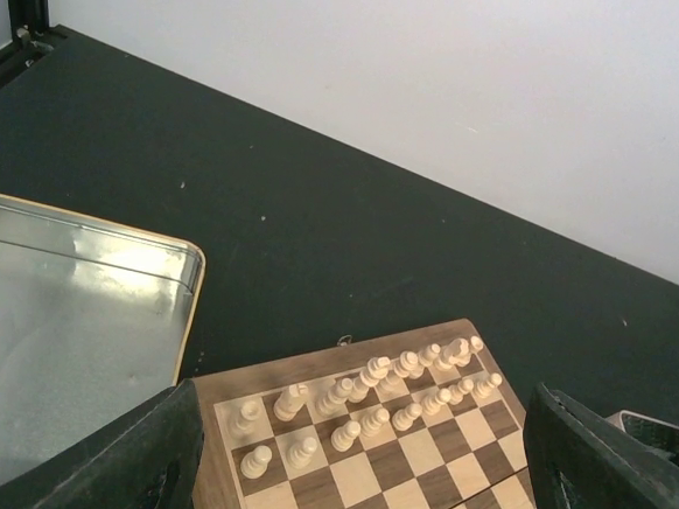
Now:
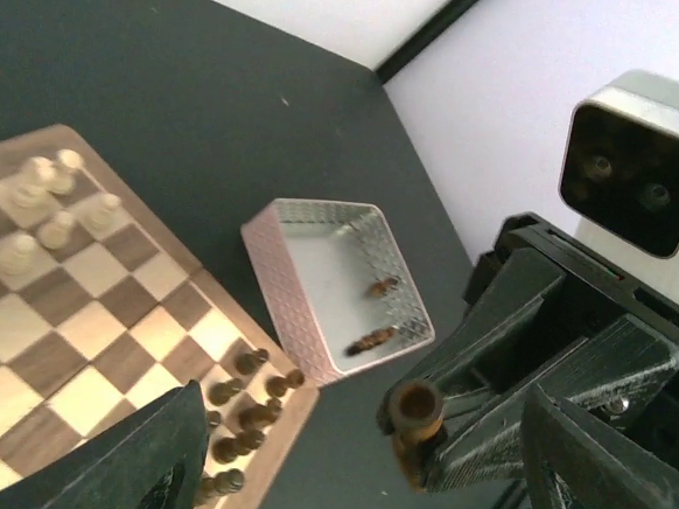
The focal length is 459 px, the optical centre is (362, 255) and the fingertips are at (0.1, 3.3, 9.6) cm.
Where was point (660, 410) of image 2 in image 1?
out of view
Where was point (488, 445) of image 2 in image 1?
out of view
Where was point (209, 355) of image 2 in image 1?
out of view
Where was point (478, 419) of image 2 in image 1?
out of view
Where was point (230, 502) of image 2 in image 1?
out of view
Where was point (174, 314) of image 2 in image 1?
[525, 487]
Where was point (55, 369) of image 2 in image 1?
[442, 495]
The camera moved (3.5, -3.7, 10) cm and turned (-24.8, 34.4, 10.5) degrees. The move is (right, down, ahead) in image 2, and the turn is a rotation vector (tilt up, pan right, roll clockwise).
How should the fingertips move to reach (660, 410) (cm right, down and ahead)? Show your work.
In image 1: out of view, so can't triangulate
Depth ≈ 15.3 cm
Right of the camera ≈ 10.1 cm
Down from the camera ≈ 5.2 cm
Offset = (right, down, depth) - fingertips = (10.1, 5.2, 15.3) - (0.1, 3.3, 9.6) = (10.0, 1.9, 5.7) cm
Would closing now pinch that exact spot? no
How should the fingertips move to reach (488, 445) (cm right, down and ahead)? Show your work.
In image 1: out of view, so can't triangulate
Depth ≈ 12.1 cm
Right of the camera = (x - centre x) · depth / focal length = (488 - 362) · 12.1 / 459 = 3.3 cm
Down from the camera = (y - centre y) · depth / focal length = (445 - 255) · 12.1 / 459 = 5.0 cm
Offset = (right, down, depth) - fingertips = (3.3, 5.0, 12.1) - (0.1, 3.3, 9.6) = (3.2, 1.7, 2.5) cm
Would closing now pinch that exact spot? no
